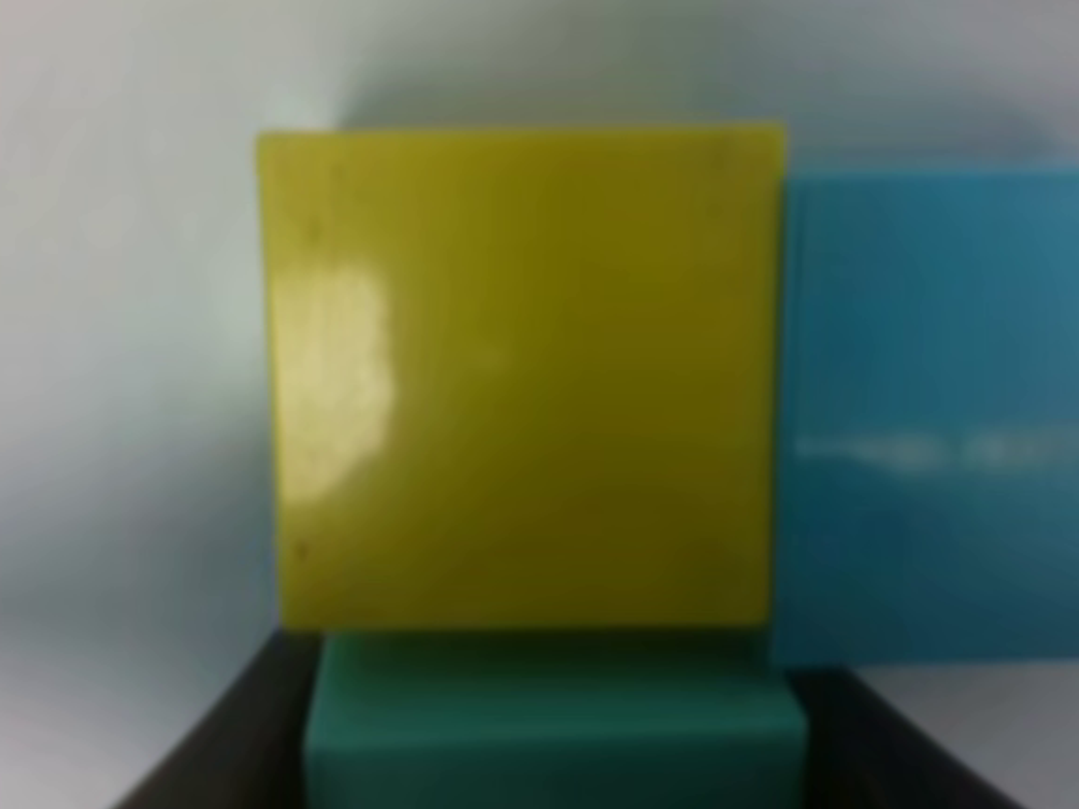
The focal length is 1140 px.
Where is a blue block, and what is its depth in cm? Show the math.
Pixel: (926, 496)
Edge pixels: (925, 174), (925, 660)
Span in the image = 660 − 174 = 486 px
Physical span ≈ 3.9 cm
Depth = focal length × physical span / span in the image = 1140 × 3.9 / 486 = 9.1 cm
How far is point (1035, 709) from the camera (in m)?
0.09
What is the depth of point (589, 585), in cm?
9.2
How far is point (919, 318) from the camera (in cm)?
8.8
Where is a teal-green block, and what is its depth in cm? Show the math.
Pixel: (440, 731)
Edge pixels: (307, 733), (805, 733)
Span in the image = 805 − 307 = 498 px
Physical span ≈ 4.2 cm
Depth = focal length × physical span / span in the image = 1140 × 4.2 / 498 = 9.6 cm
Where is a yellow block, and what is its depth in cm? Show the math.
Pixel: (524, 320)
Edge pixels: (274, 384), (773, 374)
Span in the image = √((773 − 274)² + (384 − 374)²) = 499 px
Physical span ≈ 3.9 cm
Depth = focal length × physical span / span in the image = 1140 × 3.9 / 499 = 8.9 cm
